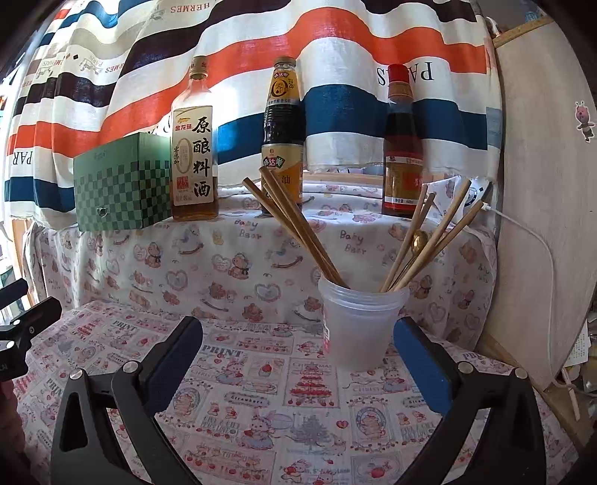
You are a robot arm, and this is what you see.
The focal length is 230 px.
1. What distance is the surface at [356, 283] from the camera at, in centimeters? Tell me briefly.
The surface at [356, 283] appears at a camera distance of 28.0 cm.
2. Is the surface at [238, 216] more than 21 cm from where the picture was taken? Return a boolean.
true
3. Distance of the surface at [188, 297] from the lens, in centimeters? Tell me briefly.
The estimated depth of the surface at [188, 297] from the camera is 29.9 cm.
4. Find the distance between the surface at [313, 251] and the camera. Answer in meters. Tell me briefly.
The surface at [313, 251] sits 0.214 m from the camera.
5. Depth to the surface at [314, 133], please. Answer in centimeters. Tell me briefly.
In this image, the depth of the surface at [314, 133] is roughly 25.4 cm.
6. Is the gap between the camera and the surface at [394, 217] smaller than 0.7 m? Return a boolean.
true
